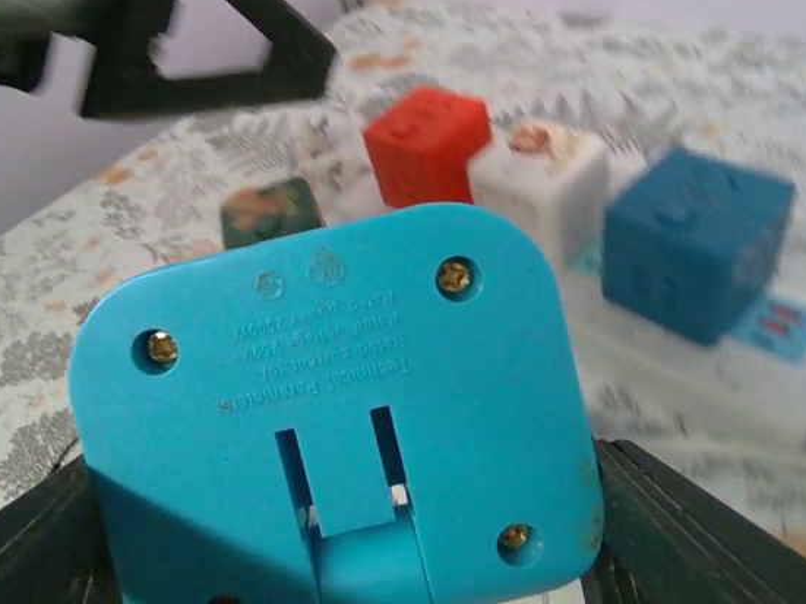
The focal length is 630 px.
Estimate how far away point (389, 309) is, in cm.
7.9
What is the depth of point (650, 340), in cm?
29.8
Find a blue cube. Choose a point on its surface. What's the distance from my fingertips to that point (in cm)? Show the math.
Where the fingertips would meet: at (360, 482), depth ≈ 9.5 cm
Blue cube: at (695, 223), depth ≈ 26.4 cm
Forward = object depth − fingertip depth = 26.4 − 9.5 = 16.9 cm
Right of the fingertips ≈ 14.5 cm
Down from the fingertips ≈ -4.9 cm
Distance = √(forward² + right² + down²) = √(16.9² + 14.5² + (-4.9)²) = 22.8 cm
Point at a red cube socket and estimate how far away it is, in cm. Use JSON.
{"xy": [424, 136], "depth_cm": 37.3}
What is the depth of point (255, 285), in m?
0.079
